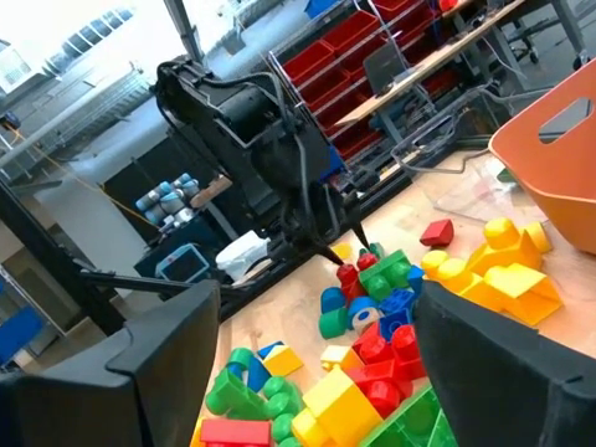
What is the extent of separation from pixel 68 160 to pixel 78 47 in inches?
59.04

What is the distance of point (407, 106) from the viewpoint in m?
3.504

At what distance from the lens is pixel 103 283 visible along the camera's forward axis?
0.733 m

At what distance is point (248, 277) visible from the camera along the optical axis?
84.9 centimetres

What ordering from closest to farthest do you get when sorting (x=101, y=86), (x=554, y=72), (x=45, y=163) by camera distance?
(x=554, y=72) < (x=101, y=86) < (x=45, y=163)

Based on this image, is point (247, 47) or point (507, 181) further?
point (247, 47)

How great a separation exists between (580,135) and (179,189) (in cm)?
308.3

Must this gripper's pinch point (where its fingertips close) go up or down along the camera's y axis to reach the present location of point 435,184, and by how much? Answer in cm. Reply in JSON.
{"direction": "up", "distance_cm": 8.3}

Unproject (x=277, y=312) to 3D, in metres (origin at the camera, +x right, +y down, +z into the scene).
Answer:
(-0.034, 0.145, 0.654)

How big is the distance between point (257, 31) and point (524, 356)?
4.980m

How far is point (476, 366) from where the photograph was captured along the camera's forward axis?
0.079 meters

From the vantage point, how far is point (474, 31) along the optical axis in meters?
2.910

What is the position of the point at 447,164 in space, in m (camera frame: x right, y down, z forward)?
(0.273, -0.108, 0.745)

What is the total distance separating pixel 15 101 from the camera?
3349mm

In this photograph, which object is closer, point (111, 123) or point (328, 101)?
point (328, 101)

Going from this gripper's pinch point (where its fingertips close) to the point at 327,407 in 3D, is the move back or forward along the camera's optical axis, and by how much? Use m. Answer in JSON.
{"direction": "forward", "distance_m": 0.179}

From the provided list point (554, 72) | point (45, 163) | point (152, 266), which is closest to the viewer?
point (152, 266)

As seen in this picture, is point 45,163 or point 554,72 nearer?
point 554,72

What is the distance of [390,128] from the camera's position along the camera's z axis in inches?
132.40

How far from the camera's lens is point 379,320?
1.361 ft

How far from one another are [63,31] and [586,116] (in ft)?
12.666

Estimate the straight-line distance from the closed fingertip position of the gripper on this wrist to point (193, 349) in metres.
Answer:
0.041

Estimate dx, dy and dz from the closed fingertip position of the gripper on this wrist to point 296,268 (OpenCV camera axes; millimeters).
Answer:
(-11, 68, 665)

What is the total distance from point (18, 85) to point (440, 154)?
3.632 metres

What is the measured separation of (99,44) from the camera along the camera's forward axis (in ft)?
11.705

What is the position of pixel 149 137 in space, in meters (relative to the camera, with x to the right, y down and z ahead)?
(-1.690, -0.980, 4.502)

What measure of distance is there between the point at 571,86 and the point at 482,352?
0.396m
